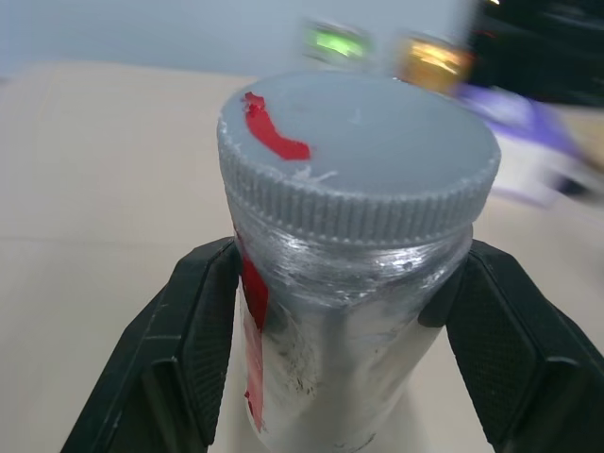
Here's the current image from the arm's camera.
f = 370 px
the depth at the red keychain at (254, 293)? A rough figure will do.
3 in
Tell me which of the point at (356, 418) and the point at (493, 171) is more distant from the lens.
the point at (356, 418)
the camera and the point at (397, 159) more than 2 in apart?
yes
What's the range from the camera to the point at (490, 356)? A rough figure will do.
3 in
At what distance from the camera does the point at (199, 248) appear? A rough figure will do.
3 in
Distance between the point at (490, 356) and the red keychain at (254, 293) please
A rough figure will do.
2 in
